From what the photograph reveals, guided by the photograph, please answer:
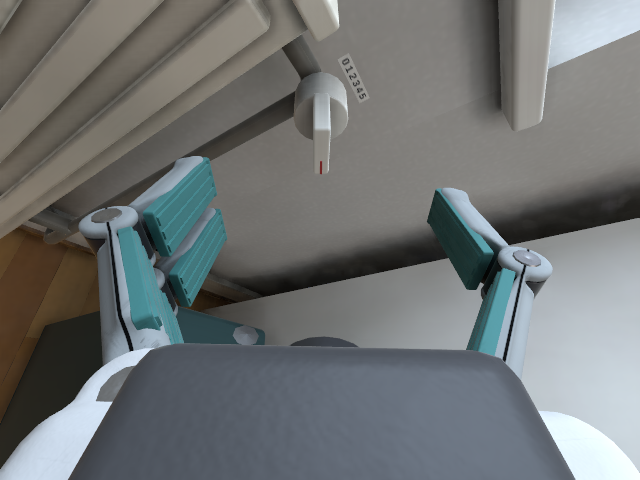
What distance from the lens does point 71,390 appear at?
390 mm

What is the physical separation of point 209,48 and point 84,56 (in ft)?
0.244

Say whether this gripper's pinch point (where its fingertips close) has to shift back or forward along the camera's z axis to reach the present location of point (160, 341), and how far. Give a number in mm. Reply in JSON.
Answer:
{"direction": "back", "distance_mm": 74}

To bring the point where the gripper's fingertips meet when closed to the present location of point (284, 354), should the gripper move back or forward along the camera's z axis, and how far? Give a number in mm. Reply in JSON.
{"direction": "back", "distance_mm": 109}

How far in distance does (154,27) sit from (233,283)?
2.435 ft

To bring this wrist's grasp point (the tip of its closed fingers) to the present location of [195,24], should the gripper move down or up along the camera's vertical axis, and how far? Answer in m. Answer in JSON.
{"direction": "up", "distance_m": 0.110}

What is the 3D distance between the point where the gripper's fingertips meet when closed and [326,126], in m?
0.079

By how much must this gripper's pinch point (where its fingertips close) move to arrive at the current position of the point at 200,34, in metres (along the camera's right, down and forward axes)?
(-0.068, -0.100, 0.026)

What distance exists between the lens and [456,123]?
362 mm

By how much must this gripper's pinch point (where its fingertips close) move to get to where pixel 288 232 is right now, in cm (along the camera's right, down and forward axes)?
(-6.8, -0.2, 46.2)

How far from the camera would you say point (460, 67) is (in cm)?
30.1

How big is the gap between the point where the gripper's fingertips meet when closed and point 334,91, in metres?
0.119

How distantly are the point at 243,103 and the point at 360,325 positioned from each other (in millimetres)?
425

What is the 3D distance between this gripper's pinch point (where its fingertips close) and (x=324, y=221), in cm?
42.7

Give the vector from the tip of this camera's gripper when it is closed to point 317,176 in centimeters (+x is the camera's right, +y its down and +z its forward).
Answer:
(-0.6, -8.6, 31.4)

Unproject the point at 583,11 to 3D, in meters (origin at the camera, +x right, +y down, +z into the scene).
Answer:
(0.287, -0.249, 0.311)

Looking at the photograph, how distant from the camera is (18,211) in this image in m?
0.302

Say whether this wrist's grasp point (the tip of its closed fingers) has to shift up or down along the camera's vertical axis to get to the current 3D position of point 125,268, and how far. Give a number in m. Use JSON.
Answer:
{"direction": "down", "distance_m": 0.020}

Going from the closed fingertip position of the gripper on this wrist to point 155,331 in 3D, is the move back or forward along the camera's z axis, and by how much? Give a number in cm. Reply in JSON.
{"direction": "back", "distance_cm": 7.3}

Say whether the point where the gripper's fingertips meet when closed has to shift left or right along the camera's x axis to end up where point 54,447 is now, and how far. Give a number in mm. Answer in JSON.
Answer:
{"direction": "left", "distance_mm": 35}
